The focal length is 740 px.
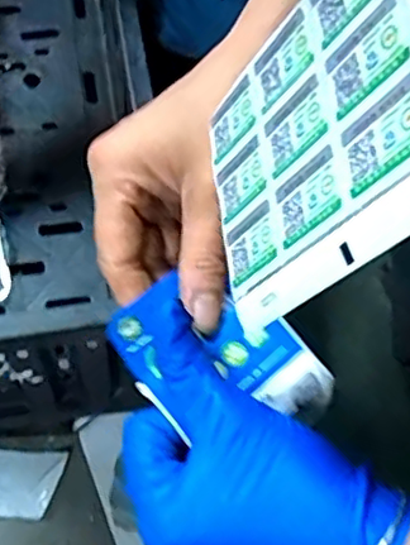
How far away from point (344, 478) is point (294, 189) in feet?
0.391

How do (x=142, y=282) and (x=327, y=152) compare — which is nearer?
(x=327, y=152)

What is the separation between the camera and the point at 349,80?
6.76 inches

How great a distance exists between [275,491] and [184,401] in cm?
4.5

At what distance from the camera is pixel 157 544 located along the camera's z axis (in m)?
0.261

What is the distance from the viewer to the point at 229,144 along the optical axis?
0.726ft

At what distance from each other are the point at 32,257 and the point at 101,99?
192 millimetres

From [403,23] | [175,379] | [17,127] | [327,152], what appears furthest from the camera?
[17,127]

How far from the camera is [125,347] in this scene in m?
0.293

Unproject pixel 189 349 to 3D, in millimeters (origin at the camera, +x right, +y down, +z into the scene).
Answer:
(-6, 29, 277)

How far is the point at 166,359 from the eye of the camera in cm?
27.4

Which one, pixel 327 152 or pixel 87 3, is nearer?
pixel 327 152

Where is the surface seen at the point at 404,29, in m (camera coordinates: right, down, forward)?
(0.040, -0.050, 0.156)

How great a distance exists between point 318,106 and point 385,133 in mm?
27

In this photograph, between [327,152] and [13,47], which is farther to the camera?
[13,47]

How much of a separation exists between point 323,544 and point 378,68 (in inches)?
6.40

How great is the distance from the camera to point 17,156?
72.4 cm

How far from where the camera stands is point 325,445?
0.880ft

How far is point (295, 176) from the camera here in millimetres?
189

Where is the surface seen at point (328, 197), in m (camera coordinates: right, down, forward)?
(0.028, -0.017, 0.176)

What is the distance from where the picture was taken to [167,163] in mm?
289

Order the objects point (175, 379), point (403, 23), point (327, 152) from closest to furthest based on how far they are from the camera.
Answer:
point (403, 23) → point (327, 152) → point (175, 379)
